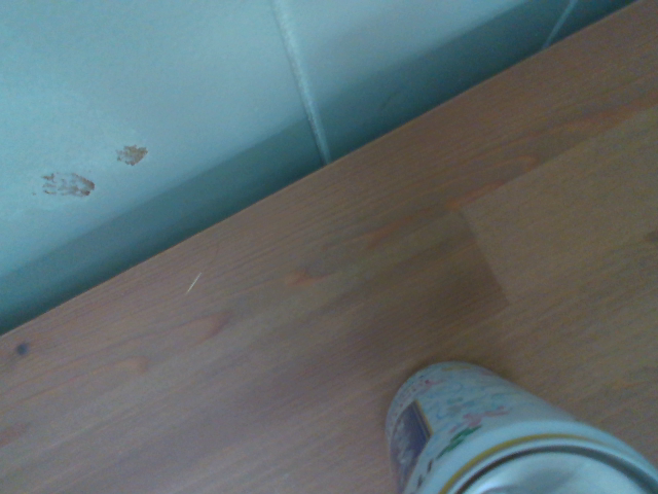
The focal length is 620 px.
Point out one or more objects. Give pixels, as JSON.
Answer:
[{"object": "can", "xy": [495, 426]}]

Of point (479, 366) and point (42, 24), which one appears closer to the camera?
point (42, 24)

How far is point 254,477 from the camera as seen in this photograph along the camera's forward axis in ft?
0.860

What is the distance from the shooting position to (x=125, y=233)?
31.0 centimetres

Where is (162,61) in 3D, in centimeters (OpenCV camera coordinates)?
(-5.2, -5.6, 19.4)

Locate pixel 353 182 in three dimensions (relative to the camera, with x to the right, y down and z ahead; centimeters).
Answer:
(1.0, -2.6, 27.3)

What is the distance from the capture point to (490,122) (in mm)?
274

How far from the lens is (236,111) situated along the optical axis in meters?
0.249

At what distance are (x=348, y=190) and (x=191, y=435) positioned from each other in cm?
12.4

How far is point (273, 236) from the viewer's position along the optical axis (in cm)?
27.2

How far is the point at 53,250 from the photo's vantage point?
292mm

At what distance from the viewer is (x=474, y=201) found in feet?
0.888

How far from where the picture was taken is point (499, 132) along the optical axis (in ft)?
0.896

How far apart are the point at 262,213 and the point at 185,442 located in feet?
0.335

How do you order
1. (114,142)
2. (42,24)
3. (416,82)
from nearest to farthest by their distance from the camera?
(42,24), (114,142), (416,82)

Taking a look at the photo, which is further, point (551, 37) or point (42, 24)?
point (551, 37)

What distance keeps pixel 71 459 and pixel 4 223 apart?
10.3 cm

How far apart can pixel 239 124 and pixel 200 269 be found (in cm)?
6.5
